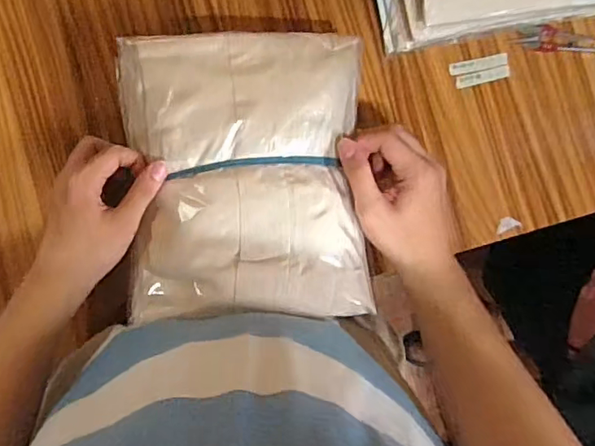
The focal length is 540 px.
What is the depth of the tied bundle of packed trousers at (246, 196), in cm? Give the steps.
Endpoints: (246, 32), (246, 309)
Actual size ≈ 24.0 cm
Size in the image = 309 - 32 = 277 px
Depth = focal length × actual size / size in the image = 540 × 24.0 / 277 = 46.8 cm
